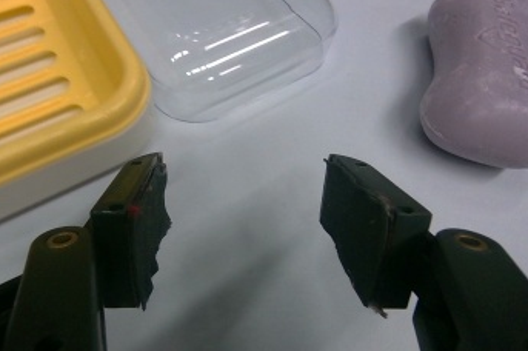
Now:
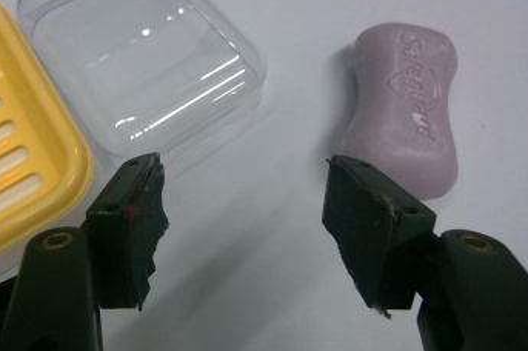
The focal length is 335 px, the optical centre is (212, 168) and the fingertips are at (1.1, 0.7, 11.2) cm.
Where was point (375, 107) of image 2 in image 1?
[467, 60]
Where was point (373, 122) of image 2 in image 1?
[467, 73]
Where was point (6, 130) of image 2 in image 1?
[47, 60]
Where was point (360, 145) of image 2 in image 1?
[452, 98]
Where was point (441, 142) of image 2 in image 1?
out of view
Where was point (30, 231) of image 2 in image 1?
[59, 155]
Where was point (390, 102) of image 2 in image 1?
[485, 54]
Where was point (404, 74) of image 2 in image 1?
[498, 30]
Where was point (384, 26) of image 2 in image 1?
out of view
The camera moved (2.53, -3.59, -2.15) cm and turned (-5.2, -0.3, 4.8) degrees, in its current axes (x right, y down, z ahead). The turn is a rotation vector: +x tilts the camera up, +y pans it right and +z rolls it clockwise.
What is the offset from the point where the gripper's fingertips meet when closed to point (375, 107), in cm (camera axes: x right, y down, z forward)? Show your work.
Match in image 1: (467, 60)
Lens distortion: small
Corrected for the turn = (467, 60) rotated by (5.2, 0.3, -4.8) degrees = (468, 3)
Shift in y = 3 - 107 = -104 px
Pixels from centre = 3 - 168 = -165 px
Depth = (focal length * move down - pixels from centre * move ahead) / shift = (335 * (-3.59) - (-165) * (-2.15)) / (-104) = (-1202.65 - 354.75) / (-104) = -1557.4 / (-104) = 15.0 cm
Right of the camera = (x - centre x) * depth / focal length = (375 - 212) * 15.0 / 335 = 7.3 cm
Down from the camera = (y - centre y) * depth / focal length = (107 - 168) * 15.0 / 335 = -2.7 cm
From the fingertips = (right, down, depth) - fingertips = (7.3, -2.7, 15.0) - (1.1, 0.7, 11.2) = (6.2, -3.4, 3.8) cm
Between the fingers? no
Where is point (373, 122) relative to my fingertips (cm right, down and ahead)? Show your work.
Match in image 1: (467, 73)
Lens distortion: small
Corrected for the turn = (467, 73) rotated by (5.2, 0.3, -4.8) degrees = (468, 17)
Shift in y = 17 - 122 = -105 px
Pixels from centre = 17 - 168 = -151 px
Depth = (focal length * move down - pixels from centre * move ahead) / shift = (335 * (-3.59) - (-151) * (-2.15)) / (-105) = (-1202.65 - 324.65) / (-105) = -1527.3 / (-105) = 14.5 cm
Right of the camera = (x - centre x) * depth / focal length = (373 - 212) * 14.5 / 335 = 7.0 cm
Down from the camera = (y - centre y) * depth / focal length = (122 - 168) * 14.5 / 335 = -2.0 cm
From the fingertips = (right, down, depth) - fingertips = (7.0, -2.0, 14.5) - (1.1, 0.7, 11.2) = (5.9, -2.7, 3.3) cm
Between the fingers? no
